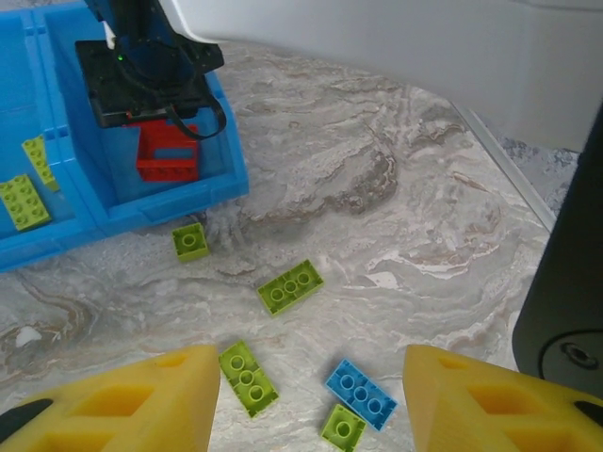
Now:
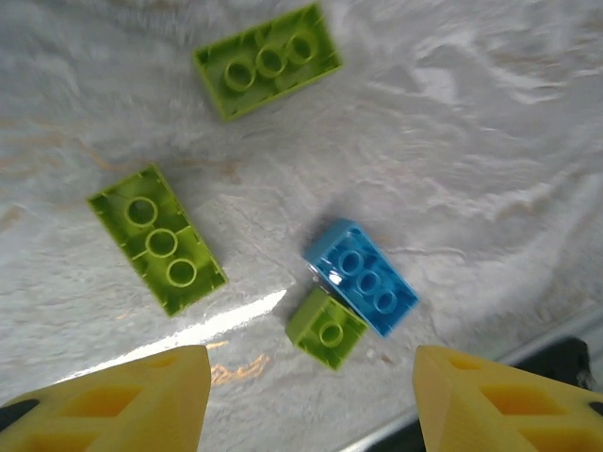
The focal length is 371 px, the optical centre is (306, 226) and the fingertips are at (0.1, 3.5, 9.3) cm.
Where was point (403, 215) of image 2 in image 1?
[382, 355]
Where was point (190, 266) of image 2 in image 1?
[260, 389]
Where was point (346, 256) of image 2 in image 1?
[344, 378]
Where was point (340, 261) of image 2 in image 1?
[341, 381]
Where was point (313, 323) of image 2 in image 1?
[330, 422]
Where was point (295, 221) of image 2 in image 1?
[316, 365]
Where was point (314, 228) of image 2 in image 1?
[327, 368]
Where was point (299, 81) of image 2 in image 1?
[305, 292]
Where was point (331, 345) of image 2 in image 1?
[345, 437]
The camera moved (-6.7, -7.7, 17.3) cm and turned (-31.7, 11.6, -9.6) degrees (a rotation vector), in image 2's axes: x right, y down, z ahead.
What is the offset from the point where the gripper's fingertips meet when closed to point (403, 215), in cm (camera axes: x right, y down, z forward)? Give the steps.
Match in image 1: (382, 355)
Lens distortion: small
With the camera's turn undone = (382, 355) rotated by (31.7, -11.6, 9.6) degrees = (299, 147)
Disparity in x = 299 - 403 = -104 px
Pixels from centre = 299 - 306 = -7 px
Depth = (focal length * move right - pixels from centre * move ahead) / disparity = (371 * (-6.7) - (-7) * 17.3) / (-104) = (-2485.7 - (-121.1)) / (-104) = -2364.6 / (-104) = 22.7 cm
Right of the camera = (x - centre x) * depth / focal length = (403 - 306) * 22.7 / 371 = 5.9 cm
Down from the camera = (y - centre y) * depth / focal length = (215 - 226) * 22.7 / 371 = -0.7 cm
Offset = (right, down, depth) - fingertips = (5.9, -0.7, 22.7) - (0.1, 3.5, 9.3) = (5.8, -4.2, 13.4) cm
Would closing now pinch that exact spot? no
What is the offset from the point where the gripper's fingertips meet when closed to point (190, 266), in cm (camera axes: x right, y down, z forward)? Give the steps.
Match in image 1: (260, 389)
Lens distortion: small
With the camera's turn undone = (260, 389) rotated by (31.7, -11.6, 9.6) degrees = (176, 161)
Disparity in y = 161 - 266 = -105 px
Pixels from centre = 161 - 226 = -65 px
Depth = (focal length * move down - pixels from centre * move ahead) / disparity = (371 * (-7.7) - (-65) * 17.3) / (-105) = (-2856.7 - (-1124.5)) / (-105) = -1732.2 / (-105) = 16.5 cm
Right of the camera = (x - centre x) * depth / focal length = (190 - 306) * 16.5 / 371 = -5.2 cm
Down from the camera = (y - centre y) * depth / focal length = (266 - 226) * 16.5 / 371 = 1.8 cm
Offset = (right, down, depth) - fingertips = (-5.2, 1.8, 16.5) - (0.1, 3.5, 9.3) = (-5.3, -1.7, 7.2) cm
Would closing now pinch that exact spot? no
